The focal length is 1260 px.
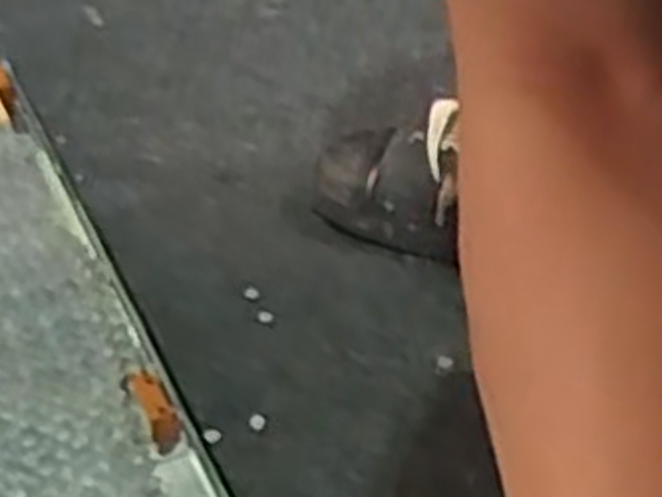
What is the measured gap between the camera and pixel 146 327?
2.195ft

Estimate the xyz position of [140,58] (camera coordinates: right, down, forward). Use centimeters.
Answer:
(-13.4, -13.5, 90.5)

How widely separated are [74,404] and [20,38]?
40.7cm

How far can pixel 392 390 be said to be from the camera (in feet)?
2.114

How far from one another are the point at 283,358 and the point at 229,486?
0.303 ft

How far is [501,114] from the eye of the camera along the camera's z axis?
1.199ft

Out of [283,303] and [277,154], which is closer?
[283,303]

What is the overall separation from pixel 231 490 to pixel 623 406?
29.3 cm

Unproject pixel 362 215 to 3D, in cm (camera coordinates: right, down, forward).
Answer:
(1.9, -1.9, 72.5)

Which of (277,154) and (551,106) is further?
(277,154)

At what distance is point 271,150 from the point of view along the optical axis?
809 millimetres

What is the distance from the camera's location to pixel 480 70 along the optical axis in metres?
0.372

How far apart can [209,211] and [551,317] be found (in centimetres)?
44.0

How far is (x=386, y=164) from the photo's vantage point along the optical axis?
2.368ft

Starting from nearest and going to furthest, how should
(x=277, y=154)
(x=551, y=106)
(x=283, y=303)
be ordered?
(x=551, y=106) → (x=283, y=303) → (x=277, y=154)

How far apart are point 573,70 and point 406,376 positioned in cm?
32.0

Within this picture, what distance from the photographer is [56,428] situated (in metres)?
0.605

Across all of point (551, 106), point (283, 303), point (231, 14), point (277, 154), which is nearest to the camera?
point (551, 106)

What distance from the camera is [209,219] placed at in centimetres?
75.8

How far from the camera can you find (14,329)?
0.665 m

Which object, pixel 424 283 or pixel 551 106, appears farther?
pixel 424 283

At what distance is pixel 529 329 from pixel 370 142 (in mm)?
445

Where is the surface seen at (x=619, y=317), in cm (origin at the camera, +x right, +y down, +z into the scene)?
(7.8, 1.8, 33.8)
